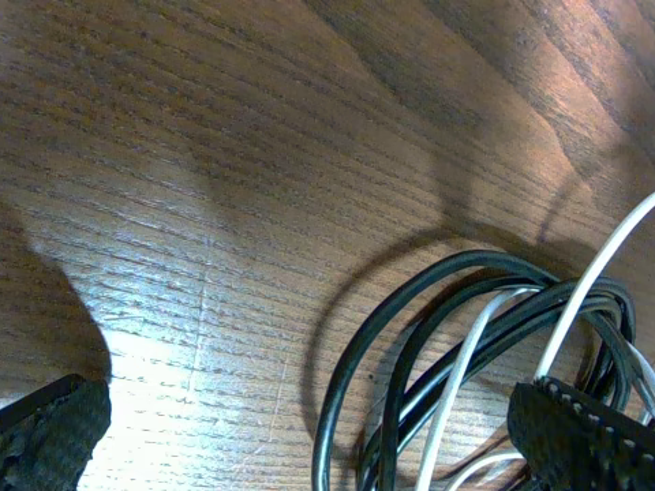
Input: Nearer to camera: the point at x=636, y=449, or the point at x=438, y=308?
Output: The point at x=636, y=449.
Input: How far does the point at x=322, y=216 lie from the point of view of this shot in inches? A rough figure will do.
Output: 4 inches.
Input: Depth of the point at x=614, y=428 from the viewer in inches? A rough figure will do.
Output: 3 inches.
Input: Can you see whether the point at x=89, y=323 or the point at x=550, y=132 is farther from the camera?
Output: The point at x=550, y=132.
Input: Give the 3D distance separating the point at x=89, y=323 and the point at x=438, y=308. Answer in inches. A rough figure will do.
Output: 4 inches.
Input: Work out how far the point at x=639, y=314 is from the camera's viewpoint. Answer in inches. A rough figure will do.
Output: 7 inches.
